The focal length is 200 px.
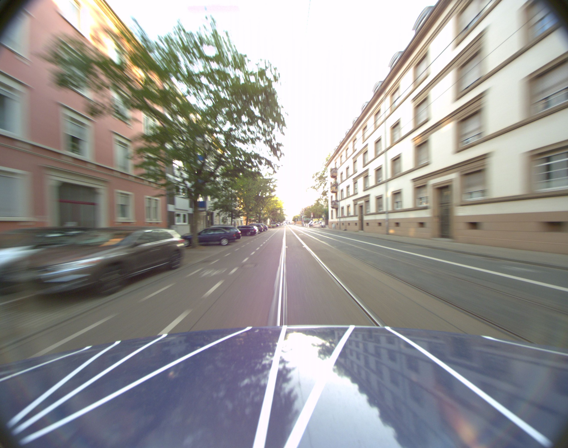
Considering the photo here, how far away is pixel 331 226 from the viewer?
4629 cm

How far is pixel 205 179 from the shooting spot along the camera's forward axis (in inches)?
511

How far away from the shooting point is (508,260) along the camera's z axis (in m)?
7.78

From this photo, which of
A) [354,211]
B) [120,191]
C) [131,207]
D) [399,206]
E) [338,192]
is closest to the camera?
[120,191]

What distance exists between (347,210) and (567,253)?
26810 mm

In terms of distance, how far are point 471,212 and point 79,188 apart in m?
21.5

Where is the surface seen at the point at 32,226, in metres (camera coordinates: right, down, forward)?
(-10.71, 0.00, 8.47)

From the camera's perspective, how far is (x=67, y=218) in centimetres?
1174

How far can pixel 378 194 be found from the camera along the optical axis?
22.2 metres

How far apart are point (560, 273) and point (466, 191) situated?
6800mm

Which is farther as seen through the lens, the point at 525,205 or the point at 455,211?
the point at 455,211

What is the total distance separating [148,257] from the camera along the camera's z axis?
19.4 feet

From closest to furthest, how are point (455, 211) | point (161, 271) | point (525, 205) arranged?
point (161, 271) → point (525, 205) → point (455, 211)

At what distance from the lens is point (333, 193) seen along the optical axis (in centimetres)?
4363

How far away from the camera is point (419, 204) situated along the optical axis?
1587cm

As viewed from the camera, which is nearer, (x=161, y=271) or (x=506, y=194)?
(x=161, y=271)

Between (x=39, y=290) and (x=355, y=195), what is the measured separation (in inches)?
1195

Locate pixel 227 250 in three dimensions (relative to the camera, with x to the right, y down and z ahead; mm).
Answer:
(-3905, 1637, 13426)

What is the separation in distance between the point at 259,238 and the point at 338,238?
8.87 meters

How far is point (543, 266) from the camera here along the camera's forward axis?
6621mm

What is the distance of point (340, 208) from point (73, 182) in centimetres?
3491

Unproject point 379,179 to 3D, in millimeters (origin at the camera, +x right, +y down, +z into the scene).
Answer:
(10578, -5167, 22263)
